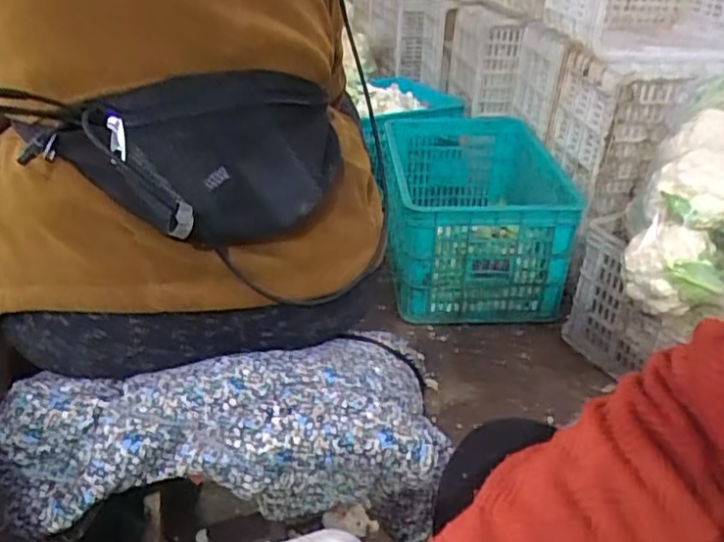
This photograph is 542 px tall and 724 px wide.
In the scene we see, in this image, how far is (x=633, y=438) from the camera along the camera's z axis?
320 mm

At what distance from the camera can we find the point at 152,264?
58.7cm

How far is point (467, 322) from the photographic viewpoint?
1.409m

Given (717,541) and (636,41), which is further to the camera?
(636,41)

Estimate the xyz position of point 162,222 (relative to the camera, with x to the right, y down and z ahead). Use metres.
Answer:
(-0.178, -0.043, 0.575)

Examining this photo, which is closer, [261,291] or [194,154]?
[194,154]

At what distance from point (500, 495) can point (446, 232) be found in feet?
3.766

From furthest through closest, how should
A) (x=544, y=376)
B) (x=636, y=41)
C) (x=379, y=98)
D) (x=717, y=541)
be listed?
(x=379, y=98), (x=636, y=41), (x=544, y=376), (x=717, y=541)

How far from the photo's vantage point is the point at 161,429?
571 millimetres

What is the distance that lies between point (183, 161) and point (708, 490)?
0.438 m

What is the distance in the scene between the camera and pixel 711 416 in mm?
305

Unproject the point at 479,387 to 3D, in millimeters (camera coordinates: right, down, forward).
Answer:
(215, 214, 1208)

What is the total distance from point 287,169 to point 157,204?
0.389 feet

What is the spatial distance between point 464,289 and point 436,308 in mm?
75

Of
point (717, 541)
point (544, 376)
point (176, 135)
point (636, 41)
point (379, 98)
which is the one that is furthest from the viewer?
point (379, 98)

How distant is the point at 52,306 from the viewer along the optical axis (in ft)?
1.947

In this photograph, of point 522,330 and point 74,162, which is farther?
point 522,330

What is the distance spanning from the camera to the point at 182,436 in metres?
0.575

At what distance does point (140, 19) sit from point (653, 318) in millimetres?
925

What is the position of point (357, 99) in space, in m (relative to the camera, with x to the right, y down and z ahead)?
(-0.014, -0.452, 1.723)

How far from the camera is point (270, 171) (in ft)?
1.901

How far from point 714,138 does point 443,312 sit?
606 millimetres

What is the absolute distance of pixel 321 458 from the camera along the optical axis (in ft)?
1.859
